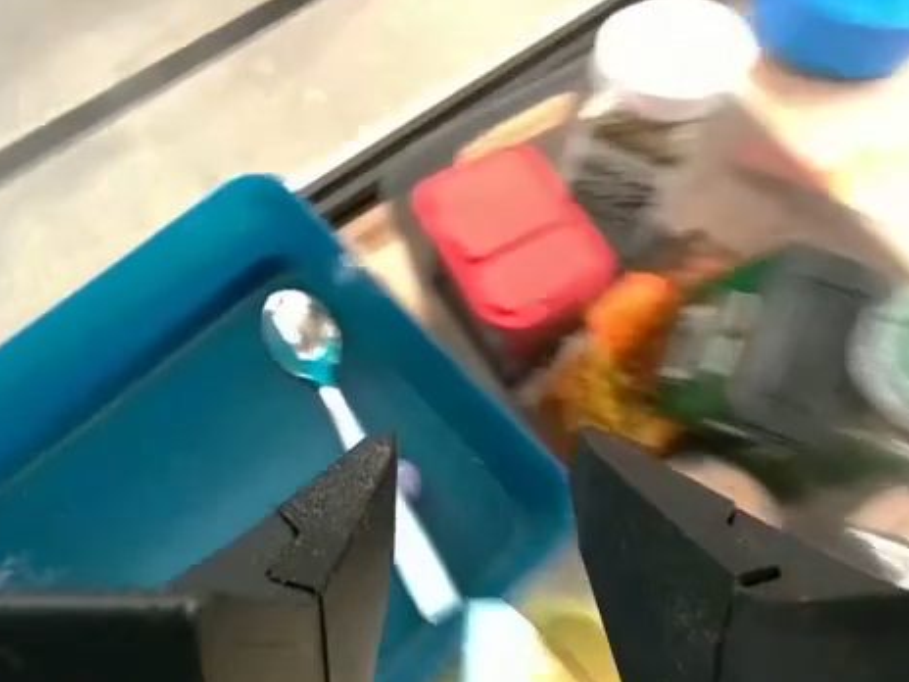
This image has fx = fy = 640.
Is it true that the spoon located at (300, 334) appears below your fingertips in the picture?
No
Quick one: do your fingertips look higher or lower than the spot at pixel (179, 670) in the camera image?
Higher
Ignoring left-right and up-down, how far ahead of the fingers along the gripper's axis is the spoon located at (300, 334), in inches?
6.8 in
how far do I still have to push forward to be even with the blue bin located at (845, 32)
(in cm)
24.4 cm
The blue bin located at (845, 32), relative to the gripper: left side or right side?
Right
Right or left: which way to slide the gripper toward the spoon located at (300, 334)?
Left
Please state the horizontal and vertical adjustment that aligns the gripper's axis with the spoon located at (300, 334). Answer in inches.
2.7 in to the left; 1.5 in down
